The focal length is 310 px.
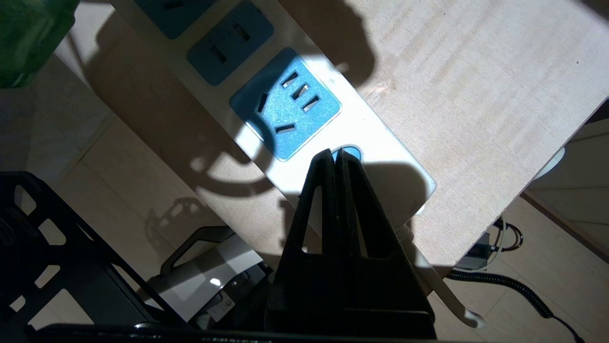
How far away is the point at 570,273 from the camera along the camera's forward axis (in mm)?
785

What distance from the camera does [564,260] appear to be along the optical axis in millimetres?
794

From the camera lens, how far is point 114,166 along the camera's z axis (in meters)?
1.038

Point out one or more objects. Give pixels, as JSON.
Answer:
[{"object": "power strip", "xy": [304, 109]}]

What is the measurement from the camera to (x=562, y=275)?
796 millimetres
